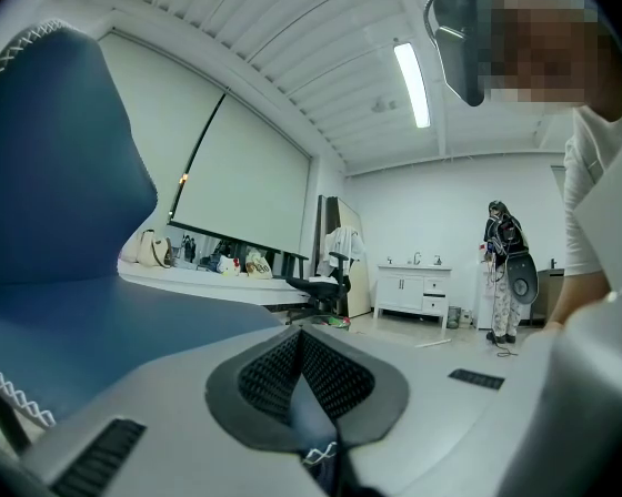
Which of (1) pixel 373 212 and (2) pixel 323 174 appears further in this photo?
(1) pixel 373 212

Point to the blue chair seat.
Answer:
(43, 239)

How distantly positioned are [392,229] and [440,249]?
2.920 feet

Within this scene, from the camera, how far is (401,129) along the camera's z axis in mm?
2232

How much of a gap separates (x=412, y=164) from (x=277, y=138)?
101.90 inches

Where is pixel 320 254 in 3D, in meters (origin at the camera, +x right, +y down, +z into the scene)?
(0.141, 0.092, 2.485)

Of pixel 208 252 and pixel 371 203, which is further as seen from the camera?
pixel 371 203

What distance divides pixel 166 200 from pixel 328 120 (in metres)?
2.567

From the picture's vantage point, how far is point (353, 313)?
2260mm

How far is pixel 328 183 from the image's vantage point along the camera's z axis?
9.738ft

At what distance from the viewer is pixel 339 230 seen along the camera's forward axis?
2123 millimetres

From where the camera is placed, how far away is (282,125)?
7.149 ft

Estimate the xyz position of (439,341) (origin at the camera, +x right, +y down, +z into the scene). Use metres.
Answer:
(1.237, 0.887, 1.286)

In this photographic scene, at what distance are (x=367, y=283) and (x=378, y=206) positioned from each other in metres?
1.492

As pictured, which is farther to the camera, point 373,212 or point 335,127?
point 373,212

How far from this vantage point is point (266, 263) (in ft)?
6.906

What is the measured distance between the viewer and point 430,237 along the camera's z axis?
2.515 metres

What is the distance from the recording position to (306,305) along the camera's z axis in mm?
2394
